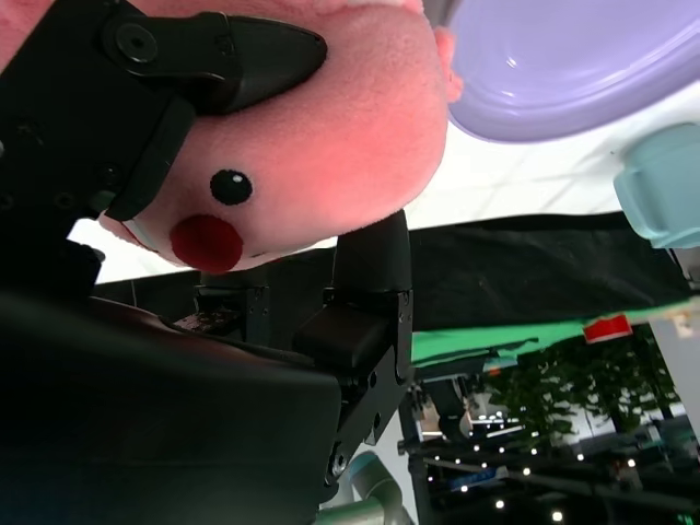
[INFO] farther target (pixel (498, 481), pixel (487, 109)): Pixel (498, 481)
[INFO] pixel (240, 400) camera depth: 0.068 m
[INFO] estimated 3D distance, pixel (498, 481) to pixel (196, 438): 6.212 m
